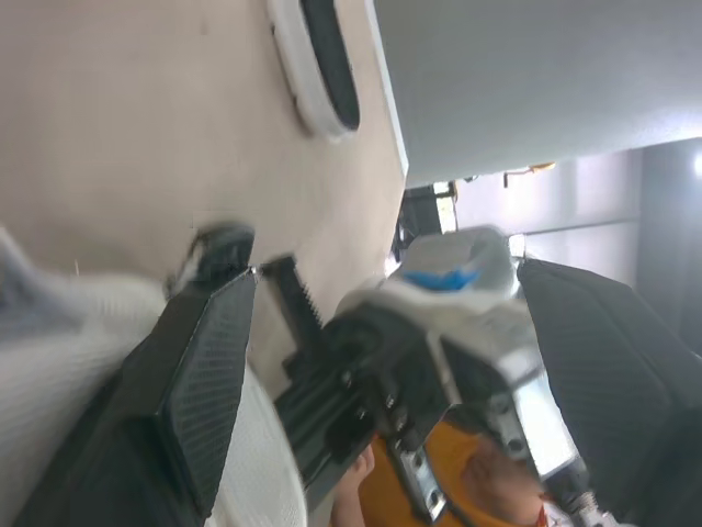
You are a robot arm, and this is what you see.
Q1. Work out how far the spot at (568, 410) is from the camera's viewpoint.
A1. 8.0 centimeters.

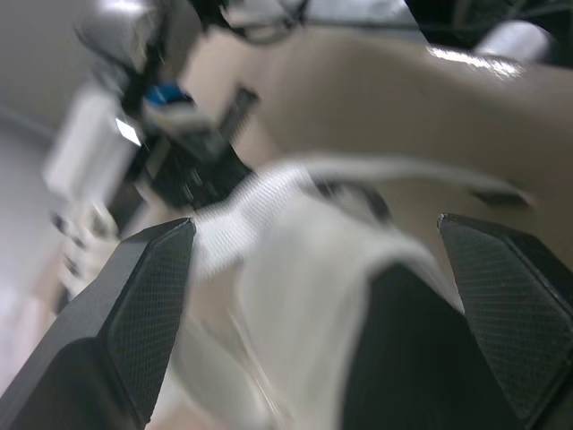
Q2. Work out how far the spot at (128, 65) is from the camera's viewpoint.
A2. 21.6 centimeters.

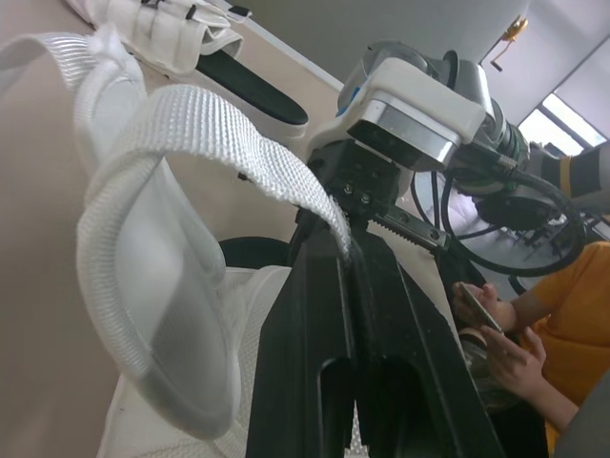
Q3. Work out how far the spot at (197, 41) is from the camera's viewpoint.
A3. 34.0 centimeters.

